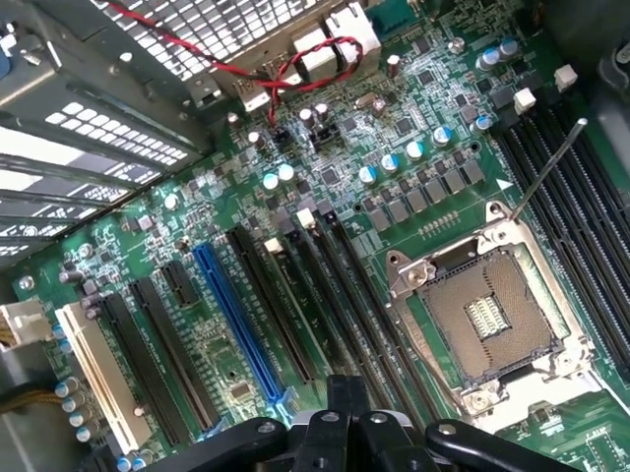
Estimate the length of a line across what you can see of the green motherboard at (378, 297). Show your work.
Real span ≈ 19.2 cm
Endpoints: (248, 118), (464, 416)
Apparent span = √((464 - 248)² + (416 - 118)²) = 368 px
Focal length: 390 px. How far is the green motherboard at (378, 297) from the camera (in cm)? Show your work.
Distance = focal length · real span / apparent span = 390 · 19.2 / 368 = 20.3 cm
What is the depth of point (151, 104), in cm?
15.5
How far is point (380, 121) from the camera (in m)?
0.201
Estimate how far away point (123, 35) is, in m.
0.130
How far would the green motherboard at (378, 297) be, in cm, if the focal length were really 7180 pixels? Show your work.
Distance = focal length · real span / apparent span = 7180 · 19.2 / 368 = 374.6 cm
